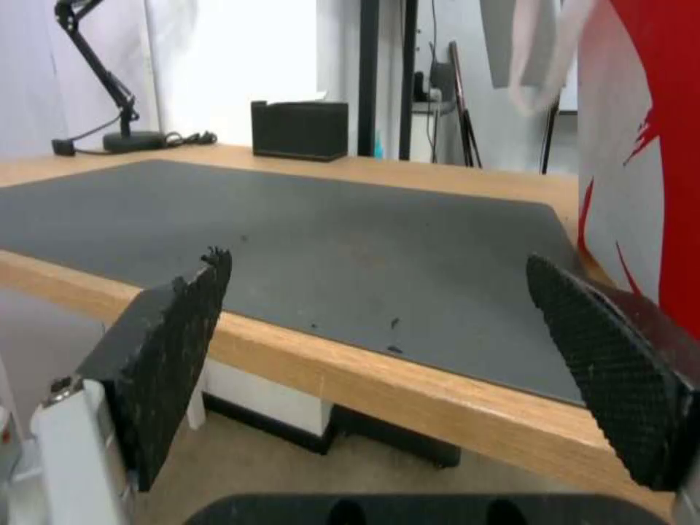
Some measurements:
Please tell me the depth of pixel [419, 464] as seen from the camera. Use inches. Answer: 47.8 in.
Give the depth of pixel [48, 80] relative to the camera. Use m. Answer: 1.132 m.
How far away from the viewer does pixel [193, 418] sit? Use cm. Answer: 131.4 cm.
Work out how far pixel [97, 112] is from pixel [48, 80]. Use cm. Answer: 16.0 cm.
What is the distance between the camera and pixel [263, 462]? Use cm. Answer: 120.9 cm.
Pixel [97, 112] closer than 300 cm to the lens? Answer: Yes.
